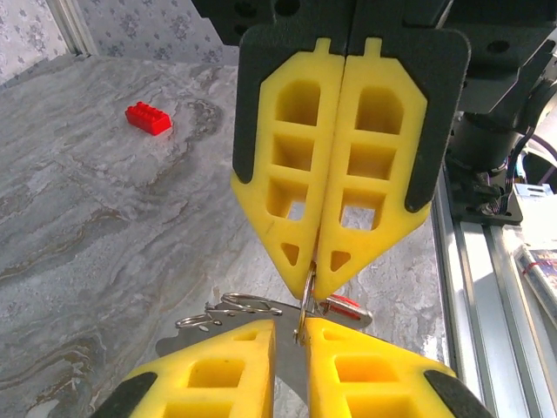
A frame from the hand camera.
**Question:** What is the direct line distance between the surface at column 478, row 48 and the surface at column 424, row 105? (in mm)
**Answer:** The distance is about 45 millimeters.

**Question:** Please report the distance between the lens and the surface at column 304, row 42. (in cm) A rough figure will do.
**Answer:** Depth: 8 centimeters.

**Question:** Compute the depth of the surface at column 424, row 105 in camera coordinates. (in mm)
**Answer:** Depth: 76 millimeters.

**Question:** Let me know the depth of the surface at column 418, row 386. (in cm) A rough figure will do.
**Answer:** I'd estimate 6 centimeters.

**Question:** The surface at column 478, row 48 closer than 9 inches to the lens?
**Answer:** Yes.

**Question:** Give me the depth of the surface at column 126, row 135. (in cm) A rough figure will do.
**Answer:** About 49 centimeters from the camera.

